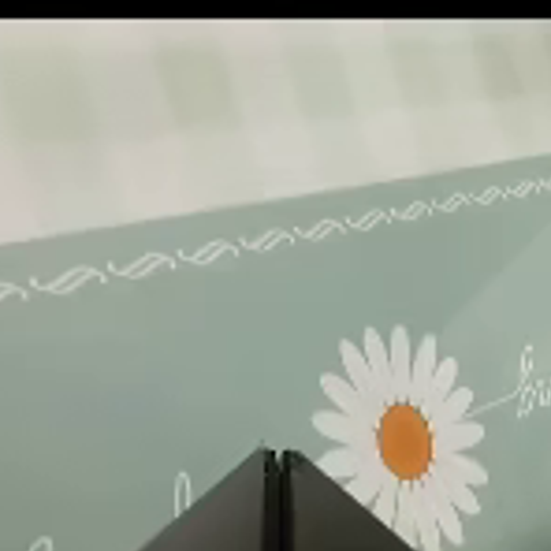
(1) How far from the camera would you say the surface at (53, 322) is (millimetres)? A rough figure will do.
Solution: 352 mm.
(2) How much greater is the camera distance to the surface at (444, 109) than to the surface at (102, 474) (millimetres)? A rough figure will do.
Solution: 183 mm.
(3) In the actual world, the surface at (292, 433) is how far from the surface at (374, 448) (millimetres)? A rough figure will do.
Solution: 50 mm.
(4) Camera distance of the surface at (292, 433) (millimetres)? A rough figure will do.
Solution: 405 mm.
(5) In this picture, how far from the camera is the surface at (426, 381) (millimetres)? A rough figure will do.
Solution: 464 mm.
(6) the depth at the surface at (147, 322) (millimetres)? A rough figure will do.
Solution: 376 mm.
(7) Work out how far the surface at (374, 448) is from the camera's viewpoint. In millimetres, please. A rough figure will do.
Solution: 432 mm.
